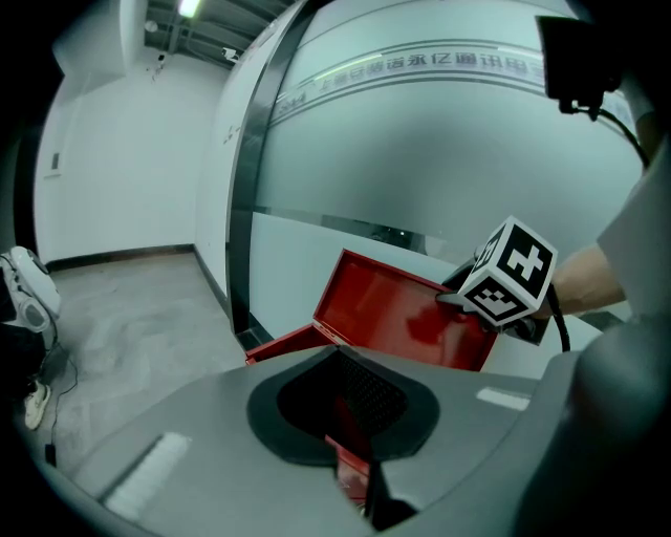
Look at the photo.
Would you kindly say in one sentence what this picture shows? It shows an arm reaching in from the right with a device carrying a patterned marker cube, next to an open red box in a room with a frosted glass wall.
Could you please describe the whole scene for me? A wide-angle view shows an open red box near a frosted glass partition, with a hand-held device bearing a cube of black-and-white markers beside it. In the foreground is a grey surface with a dark gripper-like part. On the left are a bare white-walled area with a grey floor and part of a person or some equipment at the edge.
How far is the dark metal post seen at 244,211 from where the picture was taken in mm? 703 millimeters.
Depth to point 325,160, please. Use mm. 437 millimeters.
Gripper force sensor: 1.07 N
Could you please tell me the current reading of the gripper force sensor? 1.07 N
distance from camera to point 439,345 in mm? 252 millimeters.
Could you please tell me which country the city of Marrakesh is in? Marrakesh is in Morocco.
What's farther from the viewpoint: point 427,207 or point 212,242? Point 212,242.
